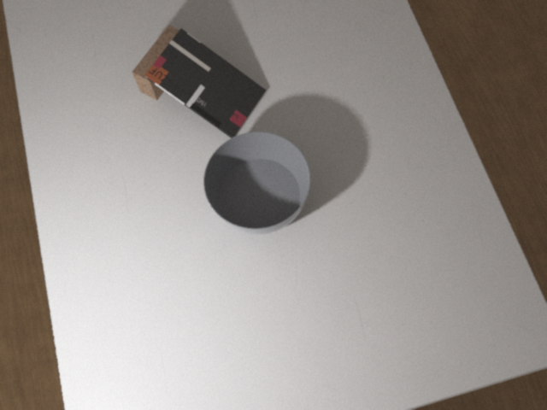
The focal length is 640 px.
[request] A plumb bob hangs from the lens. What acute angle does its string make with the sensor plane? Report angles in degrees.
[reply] 68
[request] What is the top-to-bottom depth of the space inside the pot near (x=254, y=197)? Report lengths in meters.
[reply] 0.064
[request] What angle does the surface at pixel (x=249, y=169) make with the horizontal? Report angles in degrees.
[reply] 0
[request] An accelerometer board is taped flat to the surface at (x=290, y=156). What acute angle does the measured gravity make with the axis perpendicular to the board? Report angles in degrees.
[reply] 76
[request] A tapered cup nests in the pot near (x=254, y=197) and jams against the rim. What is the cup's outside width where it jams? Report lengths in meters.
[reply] 0.161
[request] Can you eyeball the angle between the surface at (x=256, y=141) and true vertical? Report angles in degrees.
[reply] 10
